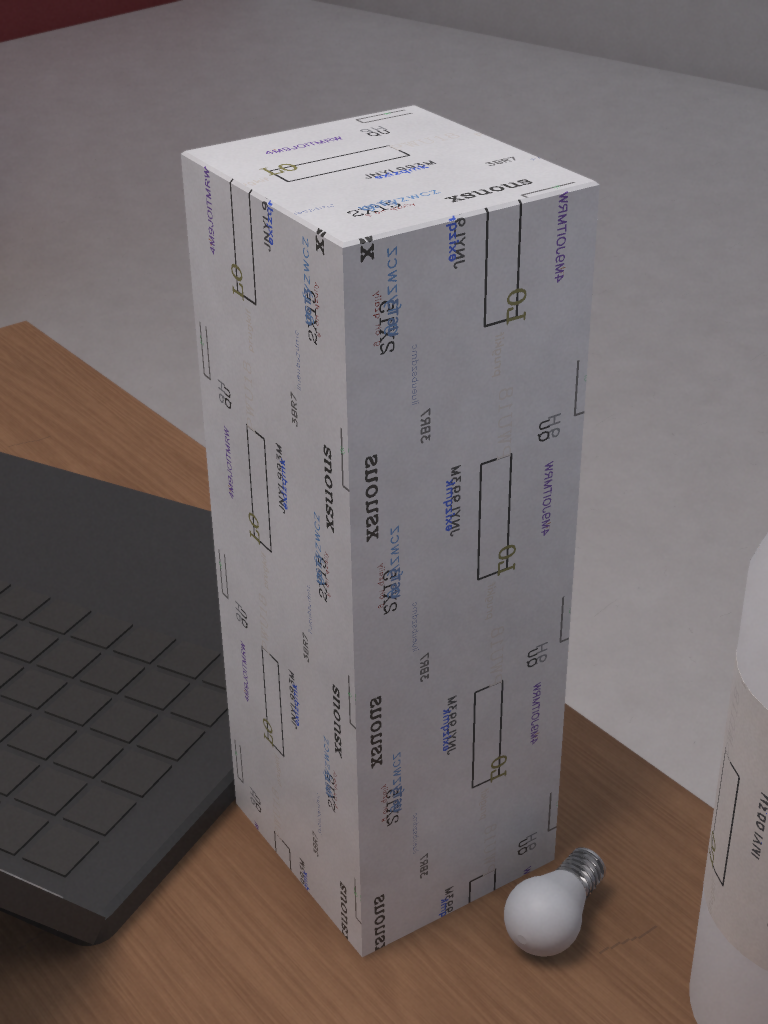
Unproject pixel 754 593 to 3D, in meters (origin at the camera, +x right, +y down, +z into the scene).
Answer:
(0.083, 0.018, 0.328)

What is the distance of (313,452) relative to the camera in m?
0.346

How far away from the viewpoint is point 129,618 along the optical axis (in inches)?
21.24

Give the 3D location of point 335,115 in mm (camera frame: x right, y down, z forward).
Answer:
(-114, -929, 3443)

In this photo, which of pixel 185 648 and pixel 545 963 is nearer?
pixel 545 963

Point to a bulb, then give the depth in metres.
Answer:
(553, 904), 0.407 metres

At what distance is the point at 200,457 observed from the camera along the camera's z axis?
2.187 ft

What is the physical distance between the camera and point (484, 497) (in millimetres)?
362

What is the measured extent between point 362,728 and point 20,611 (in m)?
0.213

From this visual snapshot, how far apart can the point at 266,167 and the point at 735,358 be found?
2046mm

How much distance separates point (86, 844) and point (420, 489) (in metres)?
0.169

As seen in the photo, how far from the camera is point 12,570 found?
56.8cm

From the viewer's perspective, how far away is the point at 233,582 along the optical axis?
41.5 centimetres

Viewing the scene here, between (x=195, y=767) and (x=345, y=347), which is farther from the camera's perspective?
(x=195, y=767)

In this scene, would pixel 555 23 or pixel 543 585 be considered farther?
pixel 555 23

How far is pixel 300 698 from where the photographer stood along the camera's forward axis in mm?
399

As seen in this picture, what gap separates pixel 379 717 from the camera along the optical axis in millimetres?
376

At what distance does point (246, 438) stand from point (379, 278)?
7.8 centimetres
